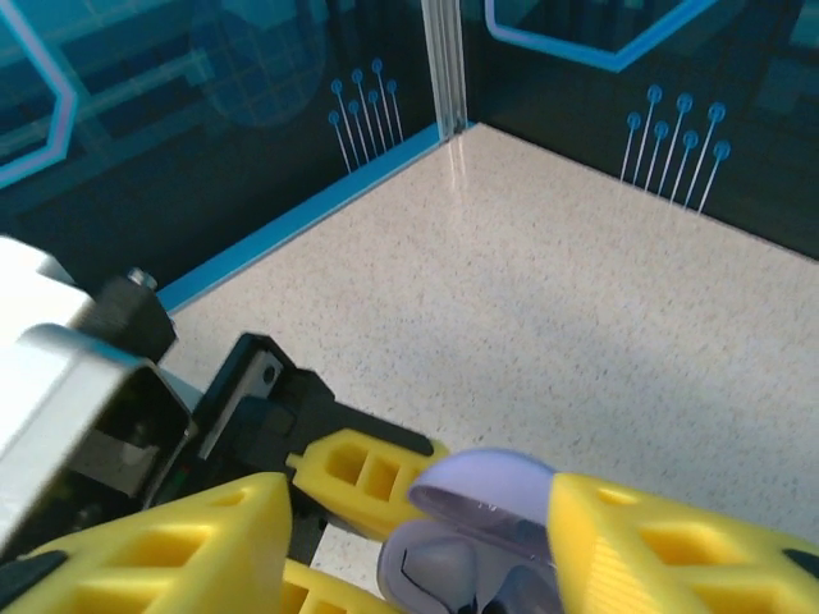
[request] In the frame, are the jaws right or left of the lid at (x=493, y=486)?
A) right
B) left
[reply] B)
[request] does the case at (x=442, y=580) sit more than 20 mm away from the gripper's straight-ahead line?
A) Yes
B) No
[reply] A)
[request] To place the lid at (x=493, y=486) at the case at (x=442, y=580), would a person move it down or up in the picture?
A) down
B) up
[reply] A)
